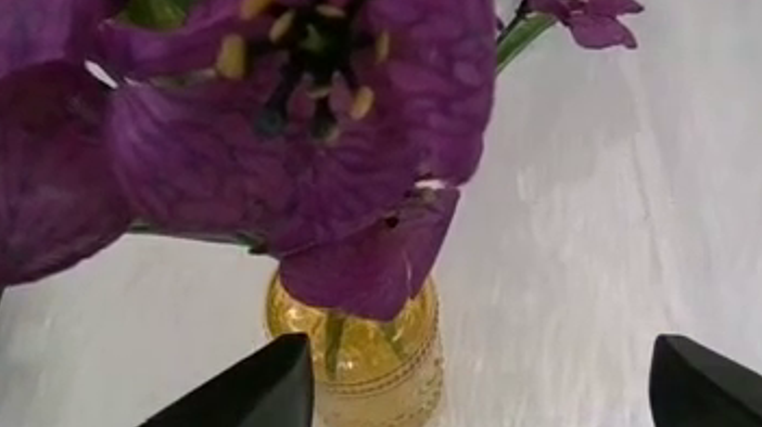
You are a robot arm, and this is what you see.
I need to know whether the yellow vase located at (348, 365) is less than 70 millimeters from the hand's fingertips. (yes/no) No.
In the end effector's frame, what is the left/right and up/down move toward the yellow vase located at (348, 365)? Left by 35 millimeters, then down by 69 millimeters.
